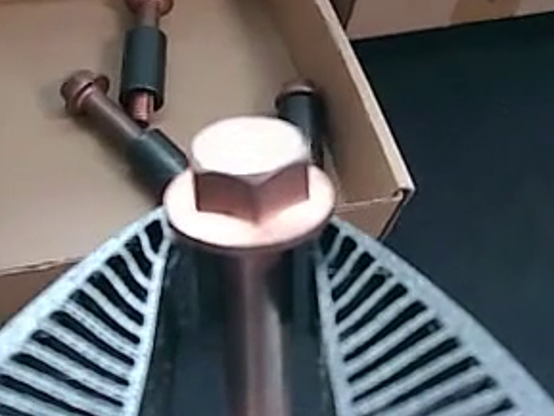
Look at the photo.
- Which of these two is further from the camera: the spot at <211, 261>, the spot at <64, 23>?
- the spot at <64, 23>
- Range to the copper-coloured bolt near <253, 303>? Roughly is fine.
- 12 centimetres
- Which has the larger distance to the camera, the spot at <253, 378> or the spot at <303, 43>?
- the spot at <303, 43>
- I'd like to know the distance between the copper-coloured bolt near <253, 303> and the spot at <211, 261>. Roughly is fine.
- 1 centimetre
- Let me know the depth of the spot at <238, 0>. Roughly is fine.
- 50 centimetres
